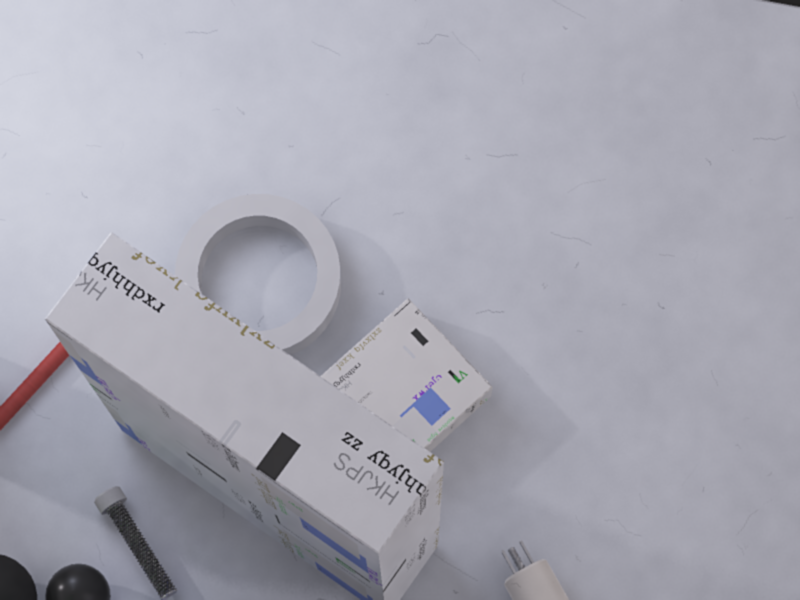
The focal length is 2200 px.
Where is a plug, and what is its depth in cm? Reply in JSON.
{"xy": [532, 579], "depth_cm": 133.6}
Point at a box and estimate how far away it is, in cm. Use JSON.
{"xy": [252, 423], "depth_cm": 108.5}
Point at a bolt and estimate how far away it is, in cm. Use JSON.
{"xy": [134, 539], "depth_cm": 136.2}
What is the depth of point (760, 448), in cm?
138.7
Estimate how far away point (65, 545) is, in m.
1.376
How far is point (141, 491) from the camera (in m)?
1.384
